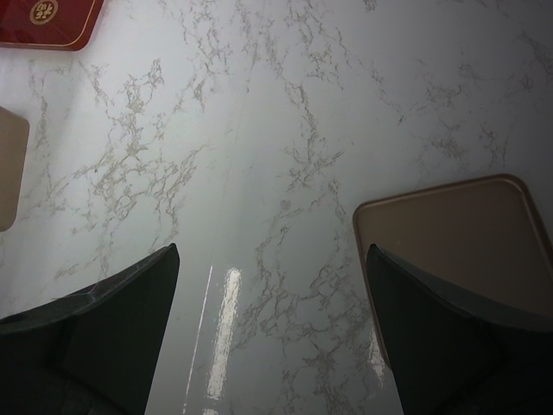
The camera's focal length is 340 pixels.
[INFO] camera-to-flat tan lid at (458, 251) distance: 0.36 m.
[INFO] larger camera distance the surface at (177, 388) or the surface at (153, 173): The surface at (153, 173).
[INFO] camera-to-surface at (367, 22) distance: 0.45 m.
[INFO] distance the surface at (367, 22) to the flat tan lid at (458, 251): 0.32 m.
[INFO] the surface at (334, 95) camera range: 0.43 m.
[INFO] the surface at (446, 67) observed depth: 0.41 m.
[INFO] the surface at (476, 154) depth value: 0.38 m.
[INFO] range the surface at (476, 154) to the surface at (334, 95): 0.18 m.
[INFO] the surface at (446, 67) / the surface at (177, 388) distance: 0.50 m.
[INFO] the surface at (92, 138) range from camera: 0.49 m.
